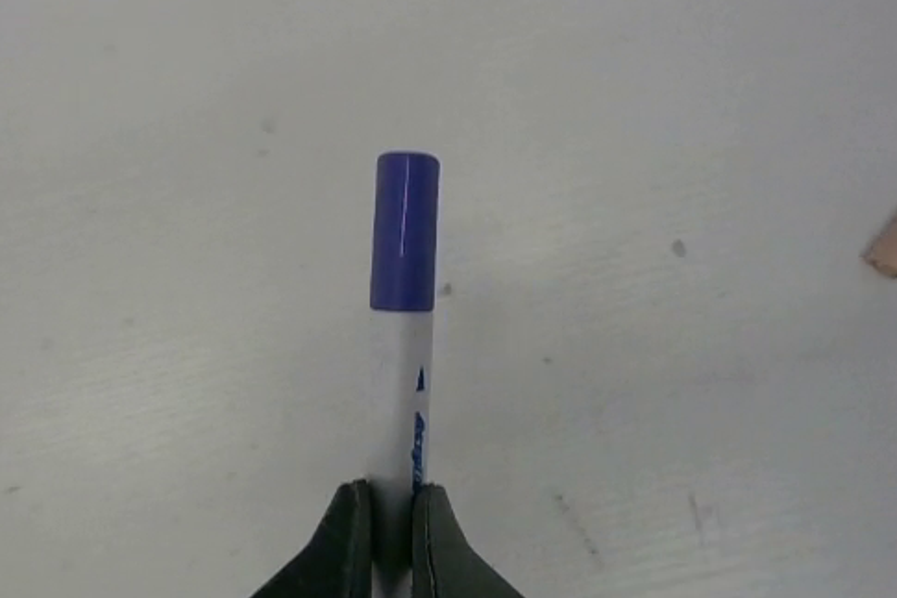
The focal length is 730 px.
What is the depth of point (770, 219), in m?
0.23
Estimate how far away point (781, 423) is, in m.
0.23
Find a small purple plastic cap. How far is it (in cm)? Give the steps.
Location: (407, 176)
Edge pixels: (401, 309), (408, 152)
Size in the image = √((408 − 401)² + (309 − 152)²) = 157 px
Actual size ≈ 2.9 cm
Depth = focal length × actual size ÷ size in the image = 730 × 2.9 ÷ 157 = 13.5 cm
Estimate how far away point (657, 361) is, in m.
0.24
